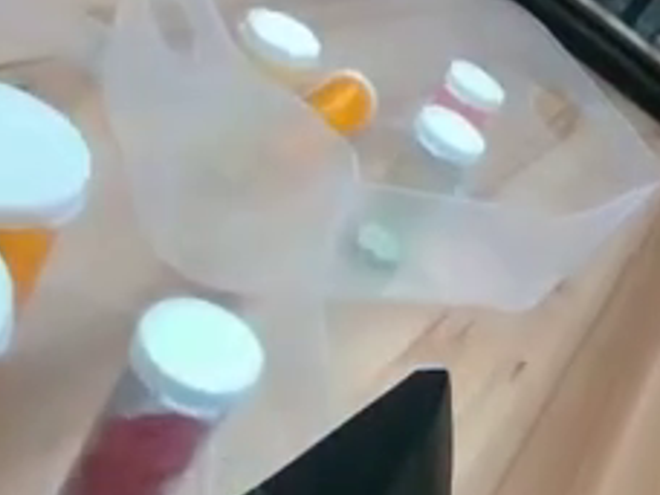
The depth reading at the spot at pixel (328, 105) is 40.6 cm.
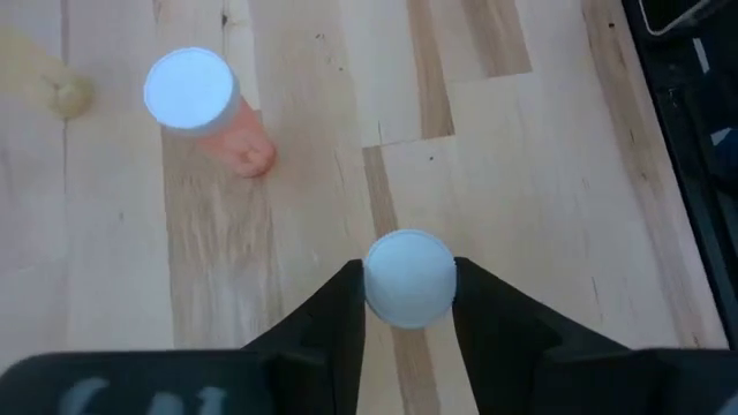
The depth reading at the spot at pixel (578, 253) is 16.7 cm.
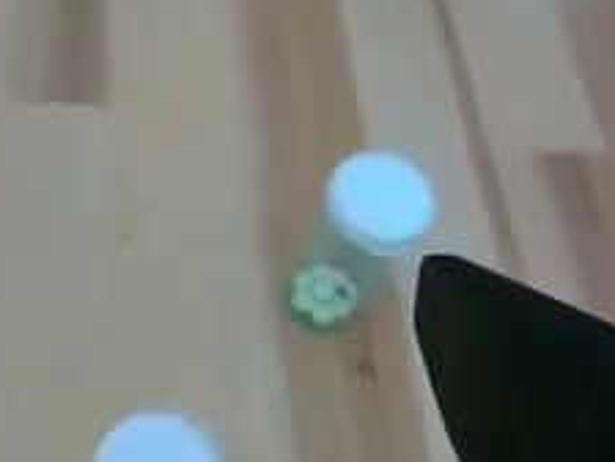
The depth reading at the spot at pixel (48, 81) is 30.1 cm.
